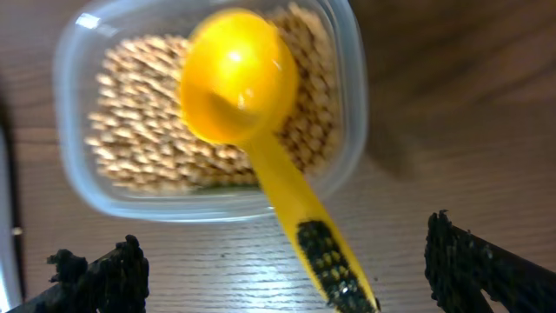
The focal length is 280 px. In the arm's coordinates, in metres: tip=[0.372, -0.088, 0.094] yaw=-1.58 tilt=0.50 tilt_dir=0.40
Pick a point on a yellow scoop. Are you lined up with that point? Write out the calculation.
Yellow scoop: at (240, 77)
Where the gripper would land: (286, 240)
Offset right in the image ~ -0.033 m
Offset up in the image ~ 0.080 m
Image right, in the arm's axes = (cos(yaw), sin(yaw)) = (cos(-1.58), sin(-1.58)) = (-0.009, -1.000)
Image up, in the arm's axes = (-sin(yaw), cos(yaw)) = (1.000, -0.009)
Move = offset right * image right + offset up * image up = -0.033 * (-0.009, -1.000) + 0.080 * (1.000, -0.009) = (0.080, 0.032) m
New position = tip + move = (0.372, -0.088) + (0.080, 0.032) = (0.452, -0.056) m
Distance to move = sqrt(0.080**2 + 0.032**2) = 0.086 m
Lined up (within 0.02 m)? 0.086 >= 0.02, so no
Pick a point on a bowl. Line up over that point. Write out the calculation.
Bowl: at (110, 21)
Where the gripper would land: (286, 240)
Offset right in the image ~ -0.100 m
Offset up in the image ~ 0.110 m
Image right, in the arm's axes = (cos(yaw), sin(yaw)) = (cos(-1.58), sin(-1.58)) = (-0.009, -1.000)
Image up, in the arm's axes = (-sin(yaw), cos(yaw)) = (1.000, -0.009)
Move = offset right * image right + offset up * image up = -0.100 * (-0.009, -1.000) + 0.110 * (1.000, -0.009) = (0.111, 0.099) m
New position = tip + move = (0.372, -0.088) + (0.111, 0.099) = (0.483, 0.011) m
Distance to move = sqrt(0.111**2 + 0.099**2) = 0.149 m
Lined up already (within 0.02 m)? 0.149 >= 0.02, so no
